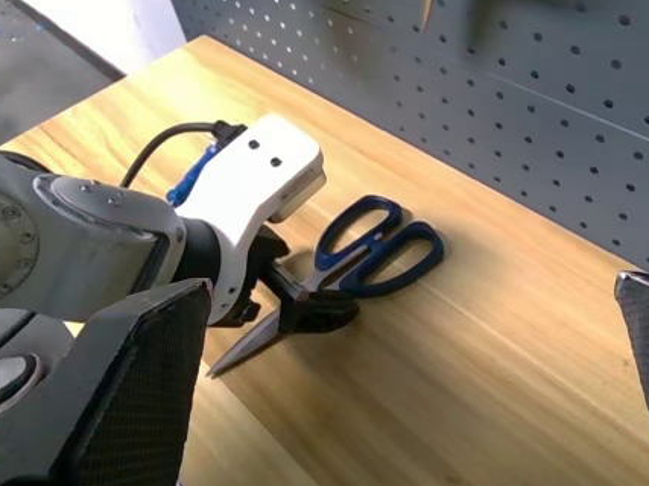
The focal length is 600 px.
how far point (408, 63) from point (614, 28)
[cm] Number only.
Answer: 18.4
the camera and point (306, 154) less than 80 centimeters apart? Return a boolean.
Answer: True
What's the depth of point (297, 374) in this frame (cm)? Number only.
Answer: 38.3
